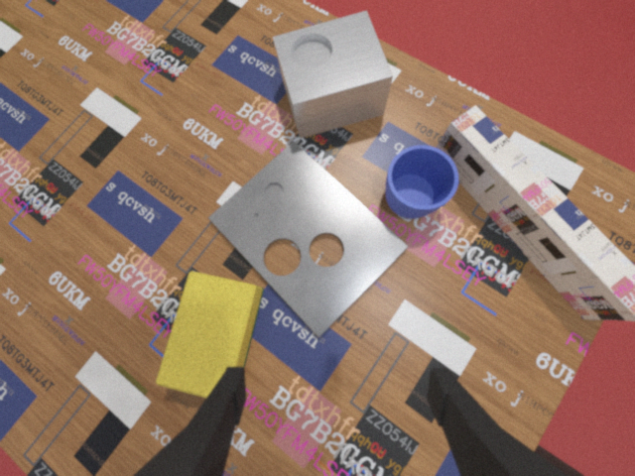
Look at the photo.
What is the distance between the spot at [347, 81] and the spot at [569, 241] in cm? 24.9
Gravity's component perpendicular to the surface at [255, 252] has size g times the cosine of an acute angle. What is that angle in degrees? 0
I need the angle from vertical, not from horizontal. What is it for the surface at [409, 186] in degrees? 90
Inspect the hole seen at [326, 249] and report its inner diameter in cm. 3.7
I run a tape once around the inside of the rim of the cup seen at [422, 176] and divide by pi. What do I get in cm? 5.9
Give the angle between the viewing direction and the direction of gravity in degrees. 14
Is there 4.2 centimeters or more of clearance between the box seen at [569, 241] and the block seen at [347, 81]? Yes
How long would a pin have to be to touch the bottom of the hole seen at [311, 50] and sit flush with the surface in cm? 0.8
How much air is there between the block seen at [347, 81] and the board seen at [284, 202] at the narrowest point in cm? 1.0
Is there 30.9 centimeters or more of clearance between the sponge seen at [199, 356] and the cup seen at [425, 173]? No
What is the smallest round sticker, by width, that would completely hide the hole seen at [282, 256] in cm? 4.1
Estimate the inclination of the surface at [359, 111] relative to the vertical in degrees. 0
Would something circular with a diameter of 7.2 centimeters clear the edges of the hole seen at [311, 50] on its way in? No
